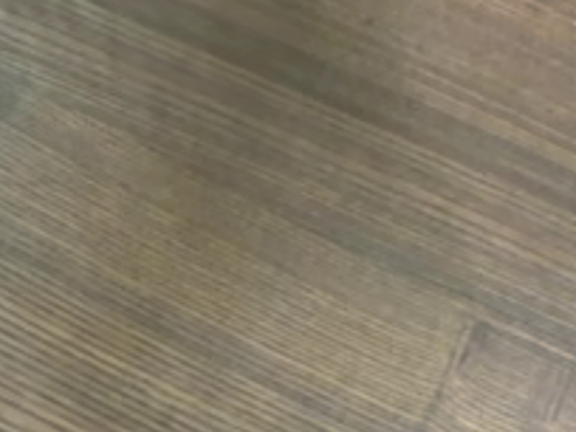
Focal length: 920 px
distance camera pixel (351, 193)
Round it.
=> 31 centimeters, roughly.
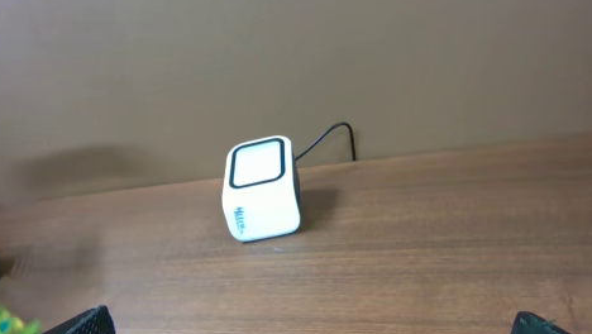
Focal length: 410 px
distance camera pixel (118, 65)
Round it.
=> 68 centimeters, roughly.
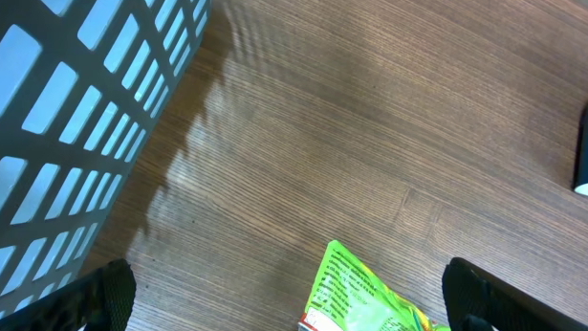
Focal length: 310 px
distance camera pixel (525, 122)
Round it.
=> 32 centimeters, roughly.
